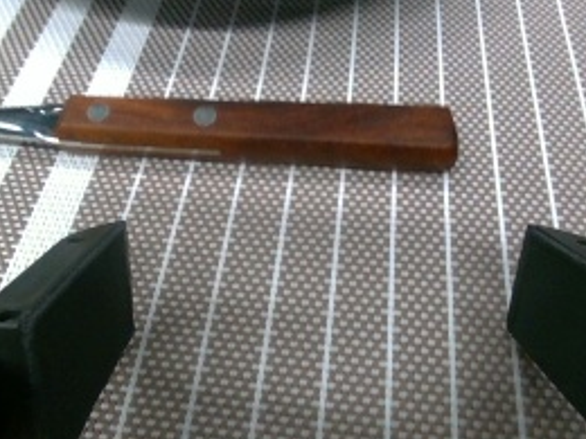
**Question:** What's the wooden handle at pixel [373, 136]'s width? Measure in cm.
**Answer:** Looks like 1.5 cm.

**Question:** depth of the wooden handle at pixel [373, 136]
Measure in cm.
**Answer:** 11.9 cm or so.

